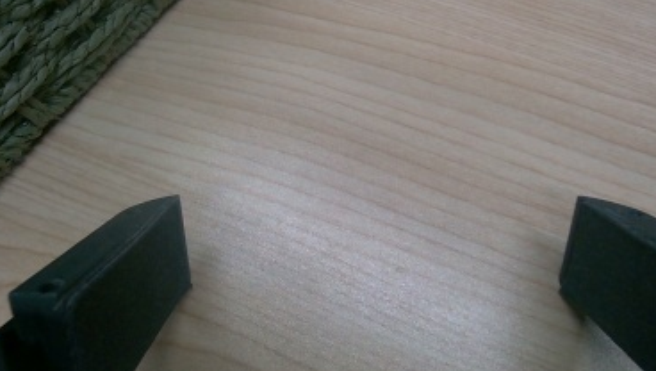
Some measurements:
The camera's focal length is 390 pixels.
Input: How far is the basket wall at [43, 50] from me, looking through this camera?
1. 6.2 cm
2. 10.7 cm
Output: 2
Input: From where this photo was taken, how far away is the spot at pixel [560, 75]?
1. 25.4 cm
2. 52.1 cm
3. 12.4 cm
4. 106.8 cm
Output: 3
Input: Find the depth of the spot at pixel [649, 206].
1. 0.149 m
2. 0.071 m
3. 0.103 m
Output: 3
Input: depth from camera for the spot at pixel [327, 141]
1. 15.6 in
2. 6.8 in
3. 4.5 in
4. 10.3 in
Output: 3
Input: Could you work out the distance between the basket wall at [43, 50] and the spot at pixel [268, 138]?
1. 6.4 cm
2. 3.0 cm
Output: 1
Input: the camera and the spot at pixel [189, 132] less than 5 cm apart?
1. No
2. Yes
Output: 1
